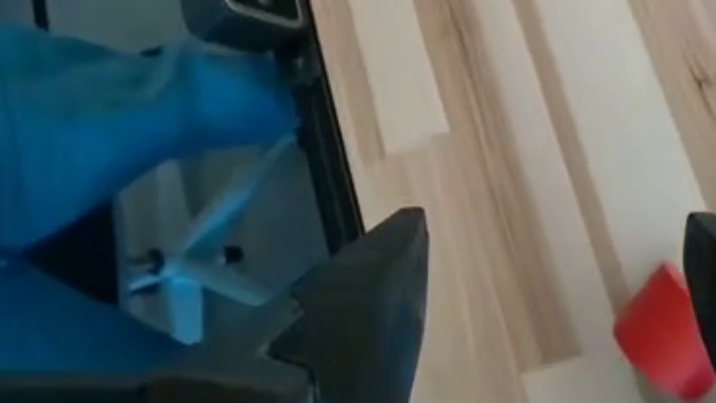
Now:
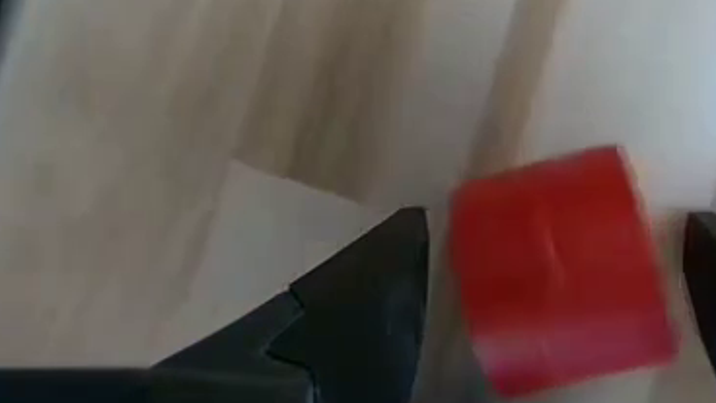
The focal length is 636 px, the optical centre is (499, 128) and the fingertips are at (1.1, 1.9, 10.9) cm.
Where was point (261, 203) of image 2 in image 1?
[543, 384]
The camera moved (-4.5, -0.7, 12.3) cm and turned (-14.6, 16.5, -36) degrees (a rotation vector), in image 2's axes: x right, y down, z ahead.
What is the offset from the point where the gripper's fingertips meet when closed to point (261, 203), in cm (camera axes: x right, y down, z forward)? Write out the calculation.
Same point in image 1: (543, 384)
Lens distortion: small
Corrected for the turn = (543, 384) rotated by (14.6, -16.5, 36) degrees = (262, 148)
Shift in y = 148 - 203 = -55 px
Pixels from centre = 148 - 128 = 20 px
Depth = (focal length * move down - pixels from centre * move ahead) / shift = (636 * (-0.7) - 20 * 12.3) / (-55) = (-445.2 - 246) / (-55) = -691.2 / (-55) = 12.6 cm
Right of the camera = (x - centre x) * depth / focal length = (261 - 499) * 12.6 / 636 = -4.7 cm
Down from the camera = (y - centre y) * depth / focal length = (203 - 128) * 12.6 / 636 = 1.5 cm
From the fingertips = (right, down, depth) - fingertips = (-4.7, 1.5, 12.6) - (1.1, 1.9, 10.9) = (-5.8, -0.4, 1.7) cm
Would the fingertips close on that exact spot? no
